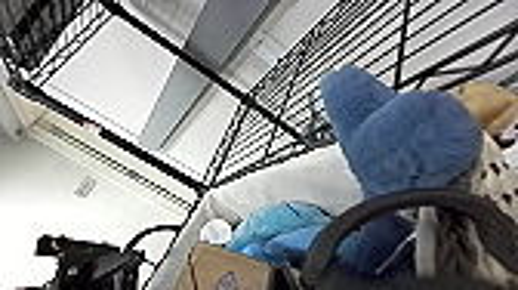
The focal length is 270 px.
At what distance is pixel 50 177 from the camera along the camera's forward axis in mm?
2369

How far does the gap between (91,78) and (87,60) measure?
0.138 meters

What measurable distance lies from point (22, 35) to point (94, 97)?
35.37 inches

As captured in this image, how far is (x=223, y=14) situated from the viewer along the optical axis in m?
0.641

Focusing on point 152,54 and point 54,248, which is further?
point 152,54

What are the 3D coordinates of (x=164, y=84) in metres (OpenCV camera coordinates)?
(-0.318, -0.231, 0.988)

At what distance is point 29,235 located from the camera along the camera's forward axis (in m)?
2.212

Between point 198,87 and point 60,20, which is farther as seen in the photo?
point 198,87

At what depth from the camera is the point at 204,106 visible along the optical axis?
1.043m

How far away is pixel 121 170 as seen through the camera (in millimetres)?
2615

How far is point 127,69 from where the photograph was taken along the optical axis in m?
1.017

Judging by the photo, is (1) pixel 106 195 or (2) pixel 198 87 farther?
(1) pixel 106 195

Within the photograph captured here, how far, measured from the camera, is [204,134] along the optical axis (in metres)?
1.236

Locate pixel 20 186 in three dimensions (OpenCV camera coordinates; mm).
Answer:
(-1959, 330, 2261)

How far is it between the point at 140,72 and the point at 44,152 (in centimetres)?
201.7

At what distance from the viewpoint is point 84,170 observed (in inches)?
97.93

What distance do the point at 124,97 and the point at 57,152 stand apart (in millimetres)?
1736
